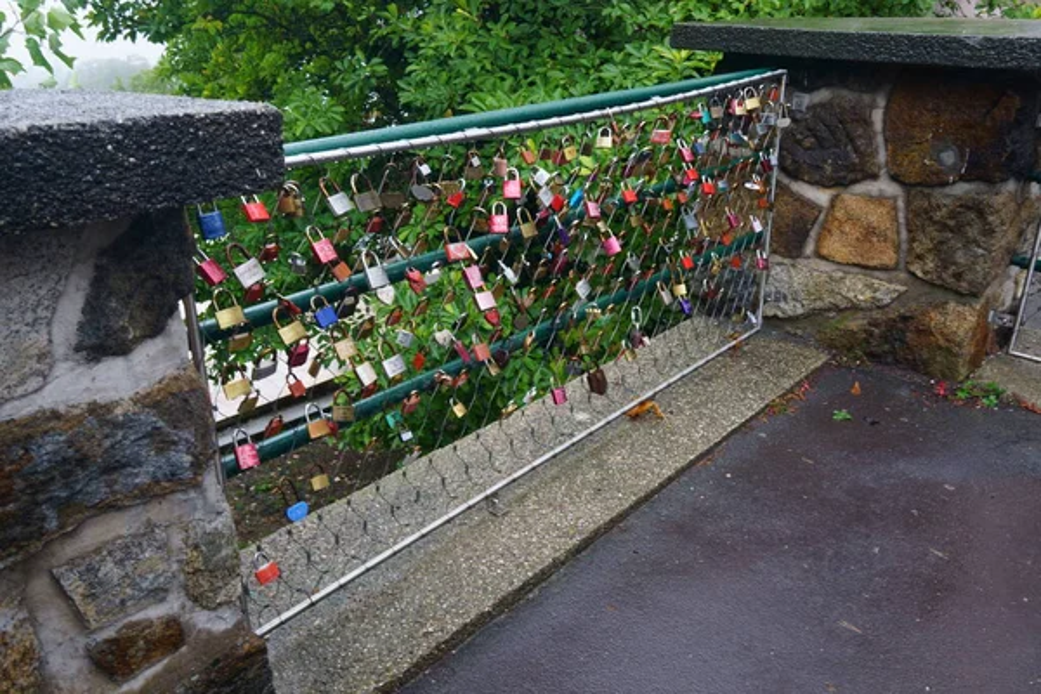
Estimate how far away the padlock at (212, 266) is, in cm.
157.2
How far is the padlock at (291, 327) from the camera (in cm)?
176.0
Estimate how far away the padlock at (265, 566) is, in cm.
184.9
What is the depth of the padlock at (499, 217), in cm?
221.9
